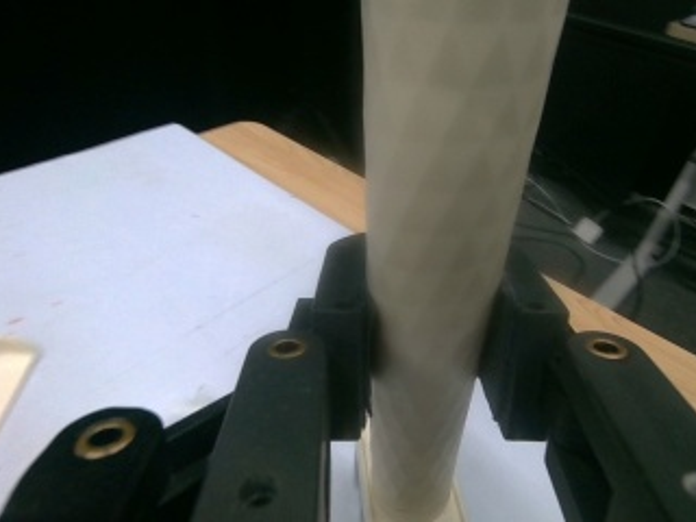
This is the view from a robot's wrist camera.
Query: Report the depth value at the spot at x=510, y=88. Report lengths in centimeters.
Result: 6.0cm
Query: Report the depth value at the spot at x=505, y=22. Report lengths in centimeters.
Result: 5.4cm
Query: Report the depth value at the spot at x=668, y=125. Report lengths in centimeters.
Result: 127.9cm
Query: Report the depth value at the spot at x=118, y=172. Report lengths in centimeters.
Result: 45.7cm
